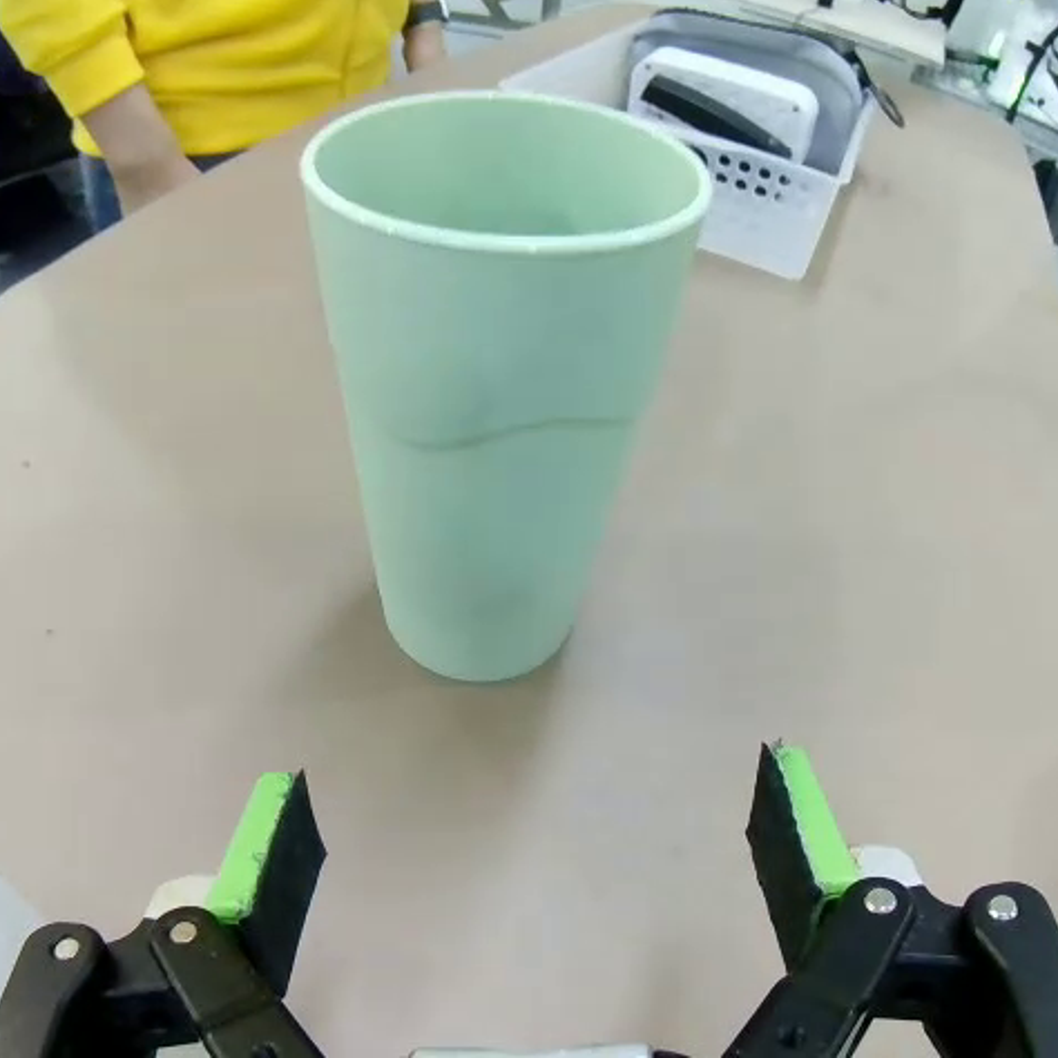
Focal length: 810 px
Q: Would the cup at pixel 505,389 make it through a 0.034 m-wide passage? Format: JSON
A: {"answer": false}
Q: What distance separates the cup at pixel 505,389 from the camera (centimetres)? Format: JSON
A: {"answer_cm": 15.5}
